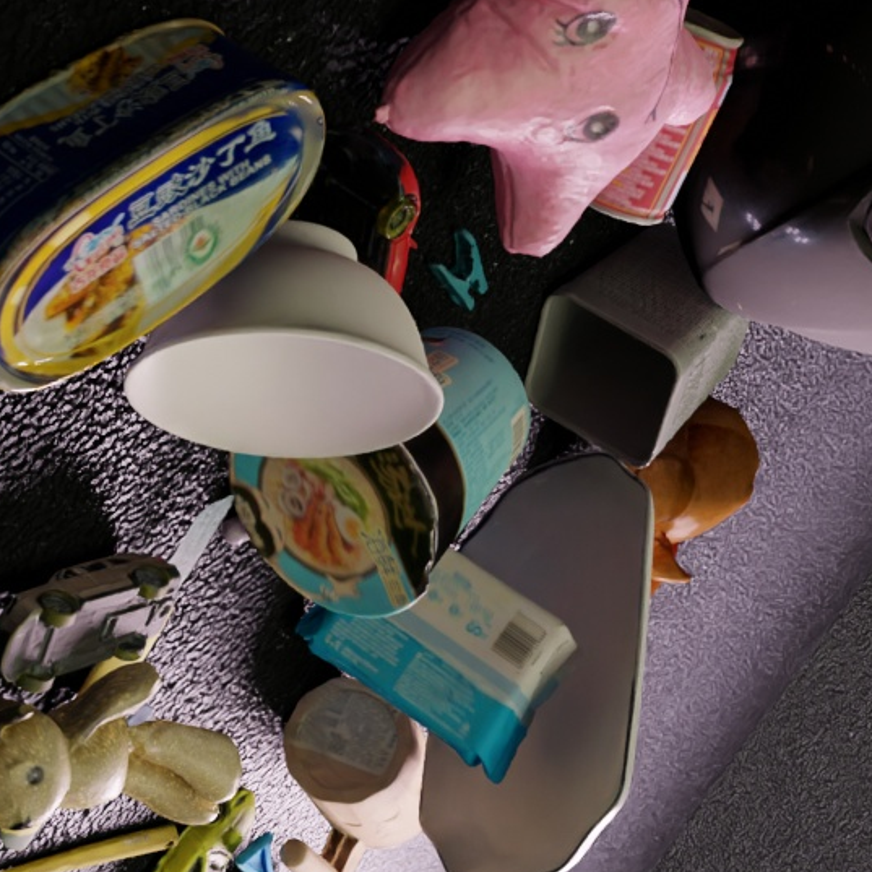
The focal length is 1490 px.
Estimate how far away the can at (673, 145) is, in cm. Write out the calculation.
Endpoints: (722, 25), (623, 222)
True span ≈ 10.5 cm
Span in the image = √((722 - 623)² + (222 - 25)²) = 220 px
Distance = focal length · true span / span in the image = 1490 · 10.5 / 220 = 71.1 cm
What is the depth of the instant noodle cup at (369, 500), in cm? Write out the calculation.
Endpoints: (266, 563), (526, 394)
True span ≈ 14.3 cm
Span in the image = √((526 - 266)² + (563 - 394)²) = 310 px
Distance = focal length · true span / span in the image = 1490 · 14.3 / 310 = 68.7 cm
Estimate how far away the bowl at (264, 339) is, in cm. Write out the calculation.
Endpoints: (125, 387), (442, 389)
True span ≈ 12.0 cm
Span in the image = √((442 - 125)² + (389 - 387)²) = 317 px
Distance = focal length · true span / span in the image = 1490 · 12.0 / 317 = 56.4 cm
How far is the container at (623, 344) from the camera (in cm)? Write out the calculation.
Endpoints: (545, 417), (704, 291)
True span ≈ 11.9 cm
Span in the image = √((704 - 545)² + (417 - 291)²) = 203 px
Distance = focal length · true span / span in the image = 1490 · 11.9 / 203 = 87.3 cm
